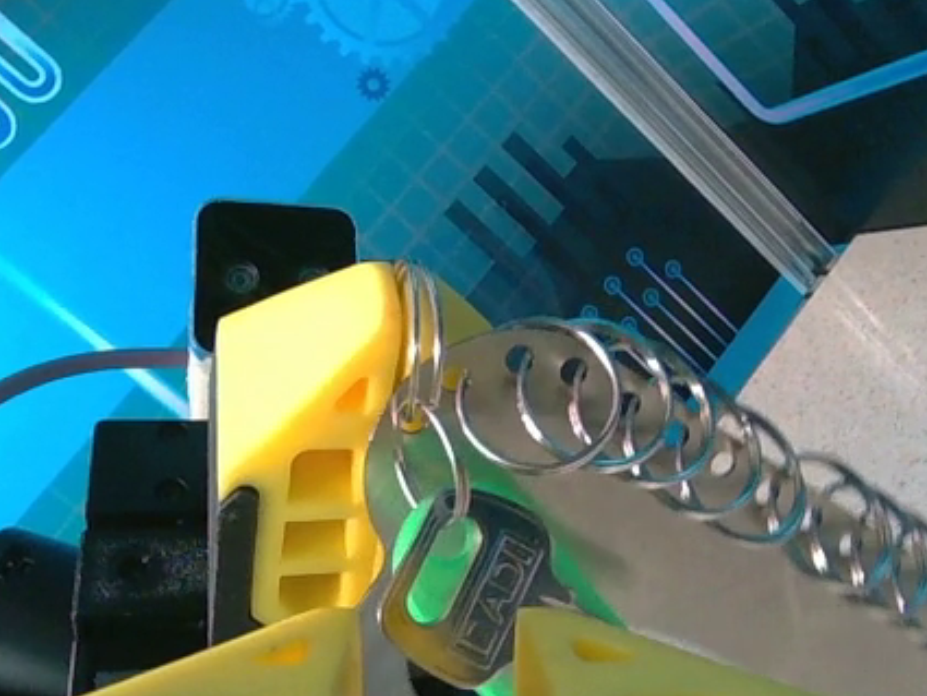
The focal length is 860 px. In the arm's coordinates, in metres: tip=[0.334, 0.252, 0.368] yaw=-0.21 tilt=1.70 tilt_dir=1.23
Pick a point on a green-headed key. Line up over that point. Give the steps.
Green-headed key: at (461, 583)
Going straight down, the gripper lands: below the picture
Error right in the picture ≈ 0.000 m
Error up in the picture ≈ 0.019 m
Picture right, in the arm's axes = (cos(yaw), sin(yaw)) = (cos(-0.21), sin(-0.21)) = (0.978, -0.208)
Picture up, in the arm's axes = (-sin(yaw), cos(yaw)) = (0.208, 0.978)
Move = error right × picture right + error up × picture up = 0.000 × (0.978, -0.208) + 0.019 × (0.208, 0.978) = (0.004, 0.019) m
New position = tip + move = (0.334, 0.252) + (0.004, 0.019) = (0.338, 0.271) m
Length of the move = √(0.004² + 0.019²) = 0.019 m
Lined up to begin with (within 0.02 m)? 0.019 < 0.02, so yes
